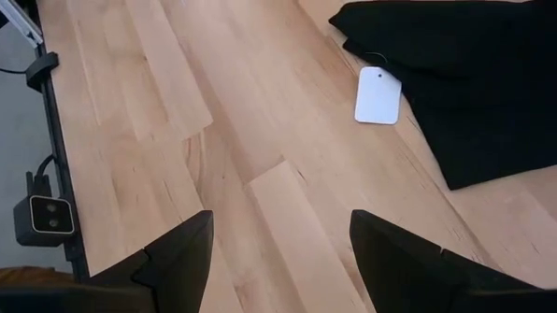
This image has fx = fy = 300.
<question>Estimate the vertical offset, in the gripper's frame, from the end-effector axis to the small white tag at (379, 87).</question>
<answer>1.2 in up</answer>
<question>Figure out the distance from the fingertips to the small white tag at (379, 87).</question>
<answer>8.1 in</answer>
